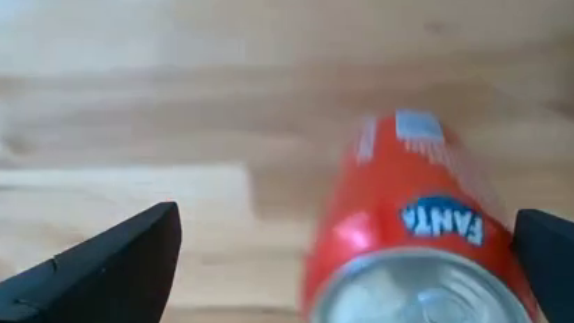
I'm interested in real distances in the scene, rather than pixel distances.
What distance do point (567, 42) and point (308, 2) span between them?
0.116 metres

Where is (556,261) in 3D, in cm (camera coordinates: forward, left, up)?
(9.0, -5.6, -2.1)

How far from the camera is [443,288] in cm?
10.2

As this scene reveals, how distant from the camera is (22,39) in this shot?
247 millimetres

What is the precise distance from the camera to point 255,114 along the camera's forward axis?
231 millimetres

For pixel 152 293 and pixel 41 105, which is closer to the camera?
pixel 152 293

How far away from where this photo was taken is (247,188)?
0.245 metres

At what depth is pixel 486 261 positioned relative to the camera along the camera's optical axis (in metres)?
0.099

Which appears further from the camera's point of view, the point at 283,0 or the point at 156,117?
the point at 156,117

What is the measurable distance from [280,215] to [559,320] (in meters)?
0.165

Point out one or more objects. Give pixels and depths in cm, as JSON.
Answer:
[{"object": "Fanta can", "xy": [420, 266], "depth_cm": 10.2}]

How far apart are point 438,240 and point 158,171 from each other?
18.7cm

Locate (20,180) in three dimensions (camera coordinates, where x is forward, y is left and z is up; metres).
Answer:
(0.278, 0.158, -0.011)

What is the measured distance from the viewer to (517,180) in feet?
0.691

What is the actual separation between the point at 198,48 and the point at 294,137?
2.57 inches

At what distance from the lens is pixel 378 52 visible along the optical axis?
207 mm

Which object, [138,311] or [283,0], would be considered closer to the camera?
[138,311]

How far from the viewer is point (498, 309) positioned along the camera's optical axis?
0.100 m
